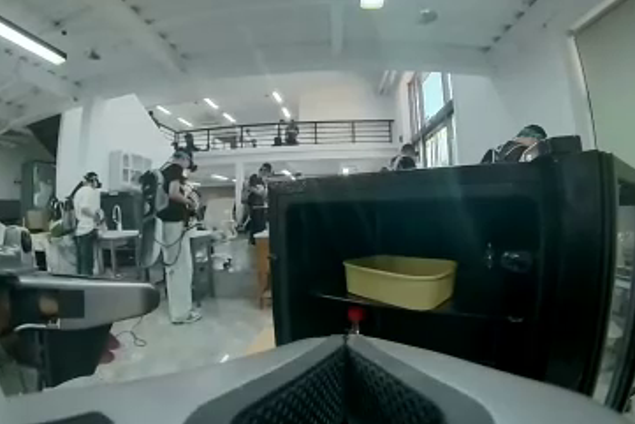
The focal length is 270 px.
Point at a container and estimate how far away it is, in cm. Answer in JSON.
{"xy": [405, 282], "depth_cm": 34.1}
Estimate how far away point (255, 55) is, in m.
2.848
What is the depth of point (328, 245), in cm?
41.2
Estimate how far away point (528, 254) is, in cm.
24.5
